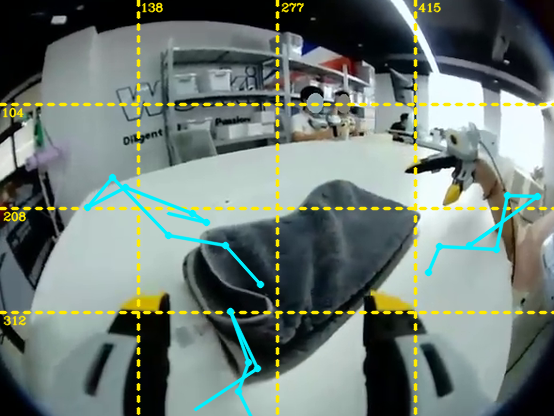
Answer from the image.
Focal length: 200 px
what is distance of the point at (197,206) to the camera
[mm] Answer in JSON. {"estimate_mm": 426}
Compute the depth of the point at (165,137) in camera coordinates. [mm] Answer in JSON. {"estimate_mm": 2036}
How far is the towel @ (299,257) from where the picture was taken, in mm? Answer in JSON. {"estimate_mm": 210}
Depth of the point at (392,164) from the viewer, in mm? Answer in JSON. {"estimate_mm": 741}
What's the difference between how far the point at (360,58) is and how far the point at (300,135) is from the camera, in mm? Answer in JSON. {"estimate_mm": 2259}
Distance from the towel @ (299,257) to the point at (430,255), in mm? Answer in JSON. {"estimate_mm": 222}
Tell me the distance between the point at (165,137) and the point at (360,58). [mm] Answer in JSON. {"estimate_mm": 5029}
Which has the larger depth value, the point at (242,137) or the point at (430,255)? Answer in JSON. {"estimate": "point at (242,137)"}
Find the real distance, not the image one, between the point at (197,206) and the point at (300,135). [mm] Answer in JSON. {"estimate_mm": 1294}
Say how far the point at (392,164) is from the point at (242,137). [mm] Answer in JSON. {"estimate_mm": 1806}
